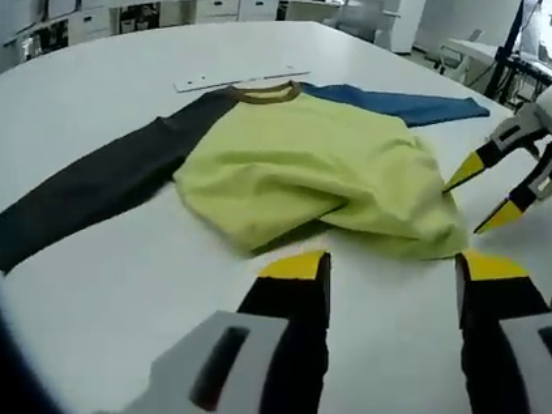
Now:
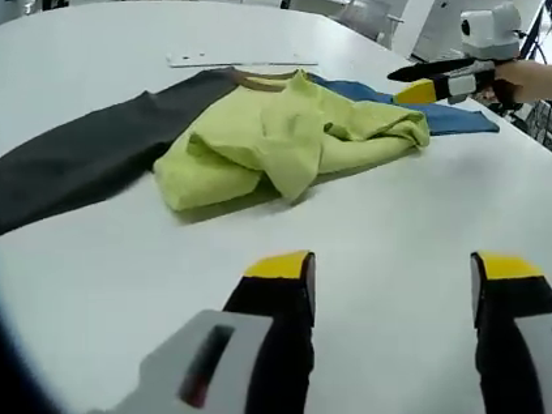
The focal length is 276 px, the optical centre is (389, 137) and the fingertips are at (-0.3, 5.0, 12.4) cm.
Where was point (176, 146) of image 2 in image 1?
[190, 162]
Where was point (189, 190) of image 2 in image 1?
[209, 203]
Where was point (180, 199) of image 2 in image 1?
[201, 213]
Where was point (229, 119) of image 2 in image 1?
[234, 132]
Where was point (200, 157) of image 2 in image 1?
[214, 171]
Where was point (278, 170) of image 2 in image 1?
[287, 177]
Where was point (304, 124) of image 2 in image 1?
[302, 131]
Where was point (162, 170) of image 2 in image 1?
[183, 184]
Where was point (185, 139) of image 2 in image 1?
[197, 154]
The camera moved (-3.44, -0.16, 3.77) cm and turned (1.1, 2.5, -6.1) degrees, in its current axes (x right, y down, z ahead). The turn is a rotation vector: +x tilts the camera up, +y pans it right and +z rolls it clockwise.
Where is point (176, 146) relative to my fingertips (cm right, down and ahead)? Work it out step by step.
Same point in image 1: (190, 162)
Lens distortion: too large to triangulate
Depth ≈ 19.1 cm
Right of the camera ≈ -18.9 cm
Down from the camera ≈ 0.8 cm
From the fingertips = (right, down, depth) - fingertips = (-18.9, 0.8, 19.1) - (-0.3, 5.0, 12.4) = (-18.6, -4.2, 6.7) cm
Would the fingertips close on that exact spot? no
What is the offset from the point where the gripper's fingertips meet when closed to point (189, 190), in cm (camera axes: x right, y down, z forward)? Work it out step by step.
Same point in image 1: (209, 203)
Lens distortion: too large to triangulate
Depth ≈ 15.7 cm
Right of the camera ≈ -14.4 cm
Down from the camera ≈ 3.7 cm
From the fingertips = (right, down, depth) - fingertips = (-14.4, 3.7, 15.7) - (-0.3, 5.0, 12.4) = (-14.1, -1.3, 3.3) cm
Would the fingertips close on that exact spot? no
